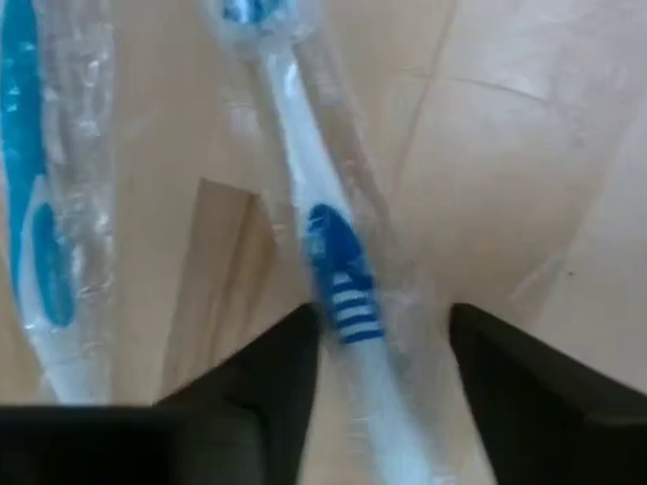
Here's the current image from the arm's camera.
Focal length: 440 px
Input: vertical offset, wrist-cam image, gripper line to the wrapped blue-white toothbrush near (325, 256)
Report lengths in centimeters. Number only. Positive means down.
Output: -1.9
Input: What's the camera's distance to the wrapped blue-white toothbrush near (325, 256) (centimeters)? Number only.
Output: 9.8
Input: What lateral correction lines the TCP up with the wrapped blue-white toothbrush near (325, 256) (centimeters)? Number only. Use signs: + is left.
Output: 1.6
